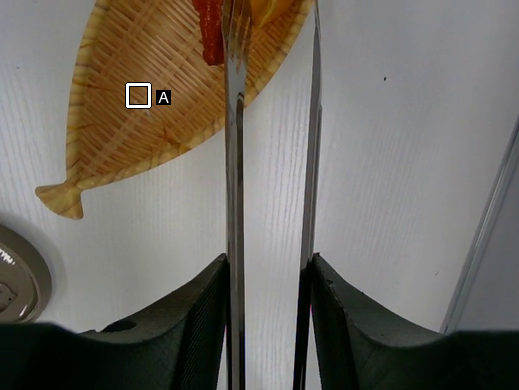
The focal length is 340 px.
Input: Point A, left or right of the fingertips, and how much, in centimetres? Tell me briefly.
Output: 9.3 cm left to line up with point A.
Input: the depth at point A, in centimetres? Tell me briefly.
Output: Roughly 23.7 cm from the viewpoint.
